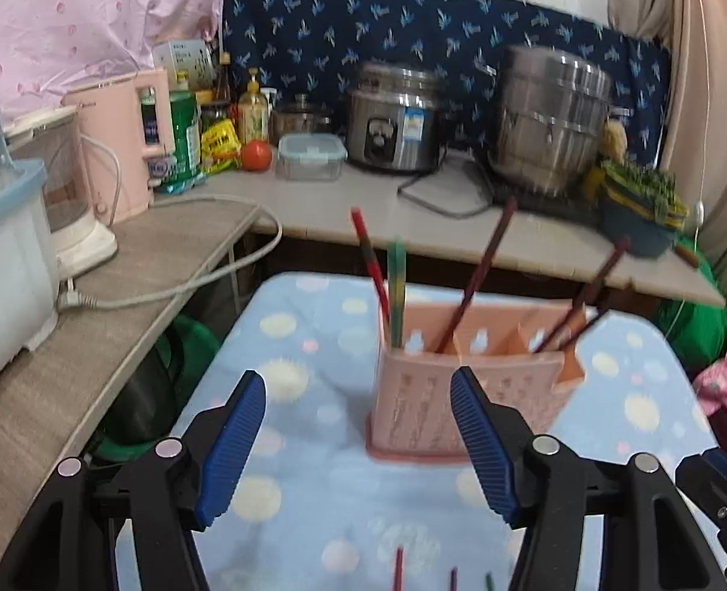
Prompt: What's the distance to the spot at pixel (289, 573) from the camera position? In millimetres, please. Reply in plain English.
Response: The camera is separated from the spot at pixel (289, 573) by 226 millimetres.

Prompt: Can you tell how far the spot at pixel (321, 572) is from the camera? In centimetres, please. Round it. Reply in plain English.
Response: In this image, the depth of the spot at pixel (321, 572) is roughly 23 centimetres.

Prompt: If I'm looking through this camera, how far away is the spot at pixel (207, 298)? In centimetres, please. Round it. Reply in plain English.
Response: The z-distance from the camera to the spot at pixel (207, 298) is 68 centimetres.

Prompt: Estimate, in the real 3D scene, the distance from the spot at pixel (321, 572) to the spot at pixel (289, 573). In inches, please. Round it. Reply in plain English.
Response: The Euclidean distance from the spot at pixel (321, 572) to the spot at pixel (289, 573) measures 1 inch.

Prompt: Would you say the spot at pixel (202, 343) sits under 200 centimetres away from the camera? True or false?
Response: True

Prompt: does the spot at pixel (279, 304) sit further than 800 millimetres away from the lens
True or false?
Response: False

